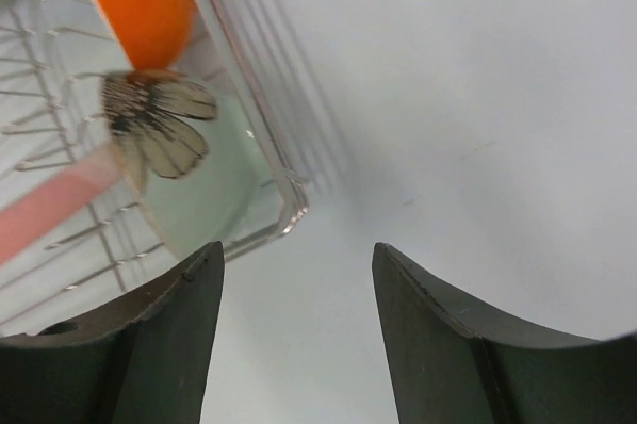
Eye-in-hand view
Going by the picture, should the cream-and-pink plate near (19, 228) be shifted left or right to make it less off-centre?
right
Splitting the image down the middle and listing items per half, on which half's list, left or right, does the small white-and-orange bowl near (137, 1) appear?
left
